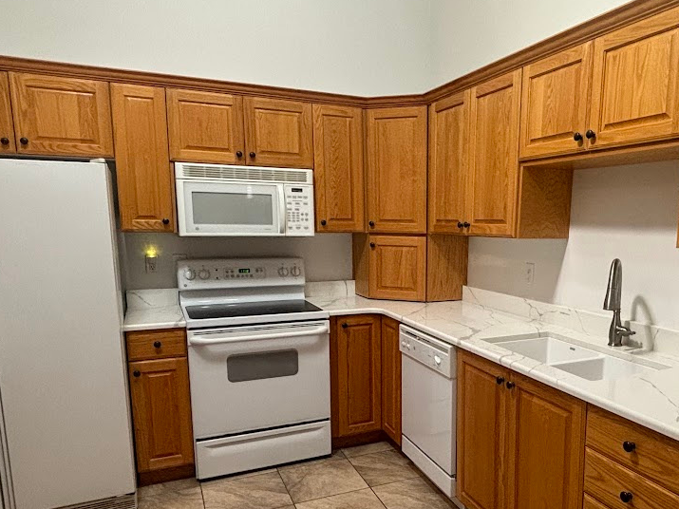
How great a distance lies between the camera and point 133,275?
3.47 meters

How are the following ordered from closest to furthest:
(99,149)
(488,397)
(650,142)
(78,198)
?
(650,142)
(488,397)
(78,198)
(99,149)

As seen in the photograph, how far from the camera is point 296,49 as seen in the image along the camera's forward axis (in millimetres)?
3739

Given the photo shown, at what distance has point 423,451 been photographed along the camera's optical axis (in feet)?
9.09

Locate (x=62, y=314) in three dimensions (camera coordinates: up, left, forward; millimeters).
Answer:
(-297, 1230, 2618)

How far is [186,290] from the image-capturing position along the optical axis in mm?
3414

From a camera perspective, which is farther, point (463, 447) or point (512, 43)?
point (512, 43)

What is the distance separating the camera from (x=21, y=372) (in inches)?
102

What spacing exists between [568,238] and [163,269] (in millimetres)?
2456

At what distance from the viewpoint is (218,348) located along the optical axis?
9.72 feet

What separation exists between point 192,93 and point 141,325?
1.32 m

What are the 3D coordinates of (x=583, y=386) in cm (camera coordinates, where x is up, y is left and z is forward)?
(-44, -82, 160)

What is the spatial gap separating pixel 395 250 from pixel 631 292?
162cm

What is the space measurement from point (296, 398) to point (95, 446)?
1.02 meters

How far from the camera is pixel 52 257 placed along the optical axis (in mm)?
2592

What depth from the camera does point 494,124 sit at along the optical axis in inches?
102

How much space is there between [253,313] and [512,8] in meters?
2.33

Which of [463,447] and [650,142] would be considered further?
[463,447]

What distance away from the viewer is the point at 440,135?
3.15 m

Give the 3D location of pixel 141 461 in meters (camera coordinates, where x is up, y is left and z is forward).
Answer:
(-1.15, 1.05, 2.96)

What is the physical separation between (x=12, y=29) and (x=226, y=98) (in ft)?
3.71

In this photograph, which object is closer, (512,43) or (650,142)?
(650,142)

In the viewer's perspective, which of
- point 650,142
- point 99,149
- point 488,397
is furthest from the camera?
point 99,149
